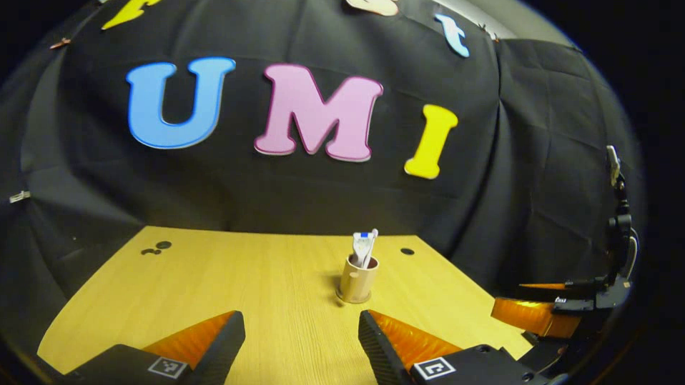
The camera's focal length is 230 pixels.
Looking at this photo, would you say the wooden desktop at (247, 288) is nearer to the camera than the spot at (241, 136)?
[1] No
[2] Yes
[2] Yes
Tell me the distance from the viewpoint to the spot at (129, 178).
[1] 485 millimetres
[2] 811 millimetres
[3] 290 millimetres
[1] 485 millimetres
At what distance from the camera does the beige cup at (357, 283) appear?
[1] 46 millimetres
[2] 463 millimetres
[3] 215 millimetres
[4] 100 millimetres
[2] 463 millimetres
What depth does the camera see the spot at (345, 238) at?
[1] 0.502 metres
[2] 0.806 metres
[2] 0.806 metres
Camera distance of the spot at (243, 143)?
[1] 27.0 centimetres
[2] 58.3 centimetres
[2] 58.3 centimetres
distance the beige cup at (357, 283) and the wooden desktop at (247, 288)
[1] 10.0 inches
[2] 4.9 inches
[1] 10.0 inches
